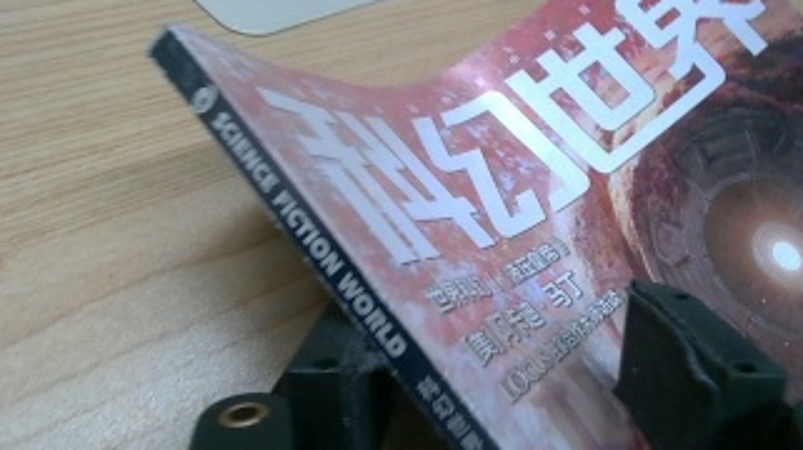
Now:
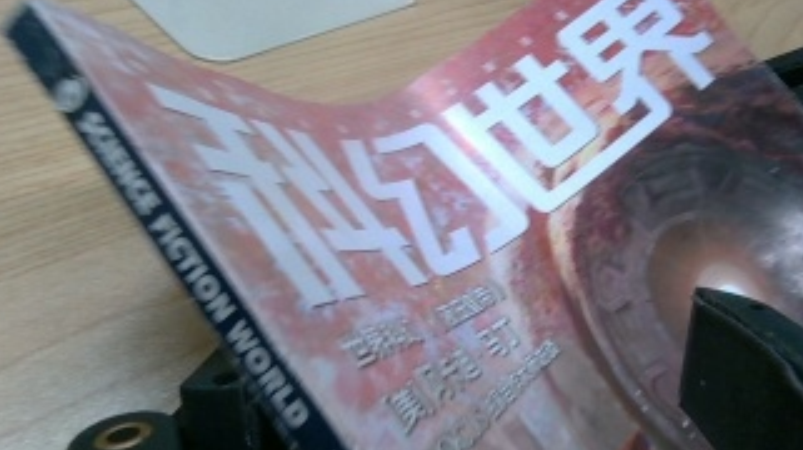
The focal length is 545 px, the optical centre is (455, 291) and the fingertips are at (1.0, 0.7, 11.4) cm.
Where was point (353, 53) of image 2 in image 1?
[383, 28]
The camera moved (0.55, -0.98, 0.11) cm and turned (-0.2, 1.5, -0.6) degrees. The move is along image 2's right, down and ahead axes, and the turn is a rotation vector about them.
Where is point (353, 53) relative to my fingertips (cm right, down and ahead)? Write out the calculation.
Same point in image 1: (383, 28)
Lens distortion: small
Corrected for the turn = (383, 28) rotated by (0.2, -1.5, 0.6) degrees = (371, 24)
Parallax in y = 24 - 53 = -29 px
Pixels from centre = 24 - 291 = -267 px
Depth = (focal length * move down - pixels from centre * move ahead) / parallax = (545 * (-0.98) - (-267) * 0.11) / (-29) = (-534.1 - (-29.37)) / (-29) = -504.73 / (-29) = 17.4 cm
Right of the camera = (x - centre x) * depth / focal length = (353 - 455) * 17.4 / 545 = -3.3 cm
Down from the camera = (y - centre y) * depth / focal length = (53 - 291) * 17.4 / 545 = -7.6 cm
Offset = (right, down, depth) - fingertips = (-3.3, -7.6, 17.4) - (1.0, 0.7, 11.4) = (-4.3, -8.3, 6.0) cm
Is that point where the fingertips would close? no
